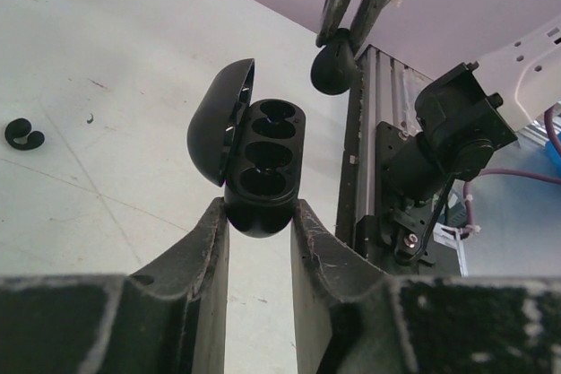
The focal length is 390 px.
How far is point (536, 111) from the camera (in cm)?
33.1
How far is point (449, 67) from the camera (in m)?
0.680
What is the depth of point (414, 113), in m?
0.582
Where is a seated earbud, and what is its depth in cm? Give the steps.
Position in the image: (18, 127)
Opposite edges: (9, 124), (36, 147)
Size in the image = sqrt((36 - 9)^2 + (147 - 124)^2) = 35 px
Actual size ≈ 2.6 cm
Distance = focal length * actual size / size in the image = 390 * 2.6 / 35 = 29.0 cm
